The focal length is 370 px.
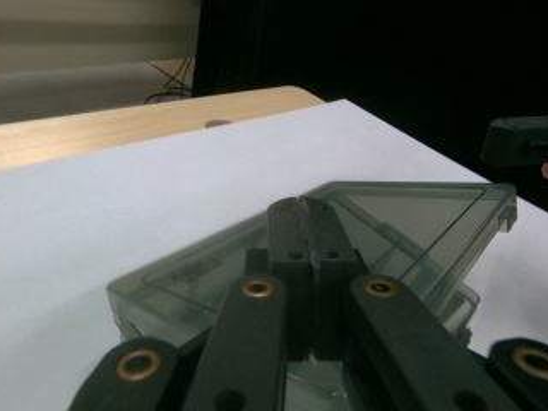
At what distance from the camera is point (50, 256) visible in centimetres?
23.2

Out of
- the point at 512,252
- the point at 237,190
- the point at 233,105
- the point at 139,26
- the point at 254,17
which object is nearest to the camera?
the point at 237,190

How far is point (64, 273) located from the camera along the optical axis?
8.84 inches

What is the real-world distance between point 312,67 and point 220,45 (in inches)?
13.79

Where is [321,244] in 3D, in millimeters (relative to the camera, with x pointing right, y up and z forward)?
(11, -9, 85)

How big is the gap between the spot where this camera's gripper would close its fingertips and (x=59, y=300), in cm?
16.9

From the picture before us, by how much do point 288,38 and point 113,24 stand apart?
2.377 ft

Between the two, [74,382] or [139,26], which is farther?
[139,26]

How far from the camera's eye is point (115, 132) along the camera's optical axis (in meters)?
0.400

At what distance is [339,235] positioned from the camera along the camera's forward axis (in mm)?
90

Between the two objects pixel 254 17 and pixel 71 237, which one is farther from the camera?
pixel 254 17

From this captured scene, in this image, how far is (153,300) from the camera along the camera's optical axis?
0.179m

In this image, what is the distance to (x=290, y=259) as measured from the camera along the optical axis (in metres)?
0.080

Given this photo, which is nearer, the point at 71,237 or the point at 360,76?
the point at 71,237

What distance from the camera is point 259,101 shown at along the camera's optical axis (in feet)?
1.881

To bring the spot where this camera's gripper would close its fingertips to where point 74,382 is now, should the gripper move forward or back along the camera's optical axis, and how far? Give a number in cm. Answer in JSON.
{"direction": "forward", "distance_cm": 6.7}

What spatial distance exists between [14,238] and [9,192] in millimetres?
48

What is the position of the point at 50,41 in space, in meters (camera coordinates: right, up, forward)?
(-0.814, 0.596, 1.313)

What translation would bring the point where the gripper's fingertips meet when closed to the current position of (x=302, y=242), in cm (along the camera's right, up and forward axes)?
(0.1, -0.1, -2.6)

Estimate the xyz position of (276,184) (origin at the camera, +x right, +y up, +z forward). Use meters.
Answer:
(0.002, 0.021, 0.370)

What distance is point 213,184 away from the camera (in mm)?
340

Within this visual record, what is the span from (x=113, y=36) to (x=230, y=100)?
1205 mm

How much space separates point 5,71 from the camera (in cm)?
125.7

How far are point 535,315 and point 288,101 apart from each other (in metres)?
0.432

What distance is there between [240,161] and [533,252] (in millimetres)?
329

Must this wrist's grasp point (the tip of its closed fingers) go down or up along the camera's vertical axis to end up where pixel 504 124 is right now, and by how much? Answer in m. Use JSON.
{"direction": "up", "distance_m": 0.054}

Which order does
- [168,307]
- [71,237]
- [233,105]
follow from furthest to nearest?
1. [233,105]
2. [71,237]
3. [168,307]
